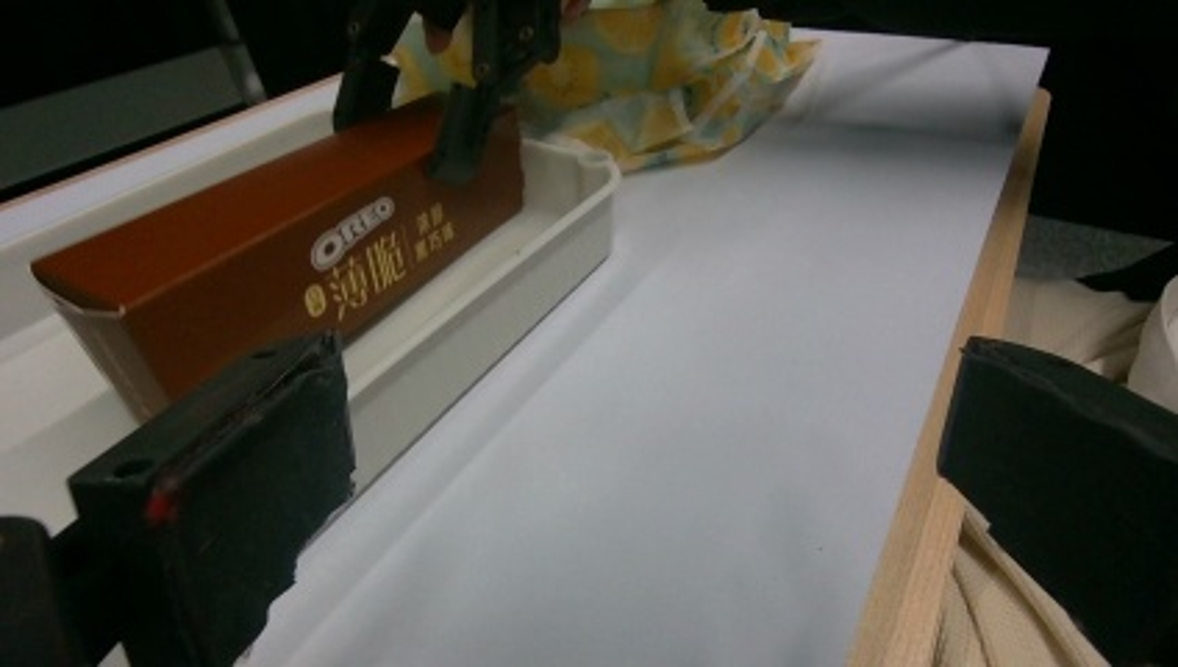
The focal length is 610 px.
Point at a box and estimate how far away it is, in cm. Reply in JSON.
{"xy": [276, 257], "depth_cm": 20.1}
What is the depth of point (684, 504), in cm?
18.4
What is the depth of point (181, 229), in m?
0.195
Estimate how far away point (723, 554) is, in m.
0.171
